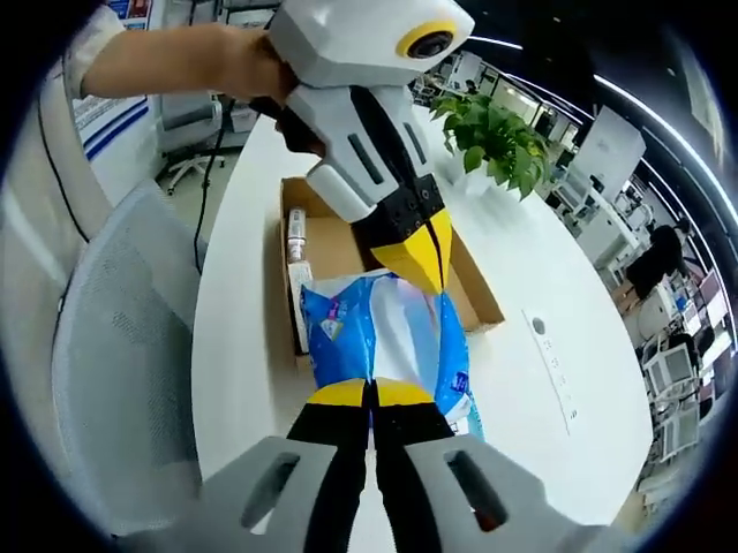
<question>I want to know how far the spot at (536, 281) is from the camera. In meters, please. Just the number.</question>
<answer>0.484</answer>
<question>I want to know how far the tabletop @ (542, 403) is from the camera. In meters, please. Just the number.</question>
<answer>0.295</answer>
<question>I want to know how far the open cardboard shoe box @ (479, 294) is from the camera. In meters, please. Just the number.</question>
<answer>0.374</answer>
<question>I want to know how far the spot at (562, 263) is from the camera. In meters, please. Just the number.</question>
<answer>0.575</answer>
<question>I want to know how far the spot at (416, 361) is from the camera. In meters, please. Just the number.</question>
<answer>0.138</answer>
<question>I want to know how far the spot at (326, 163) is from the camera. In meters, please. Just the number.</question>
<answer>0.093</answer>
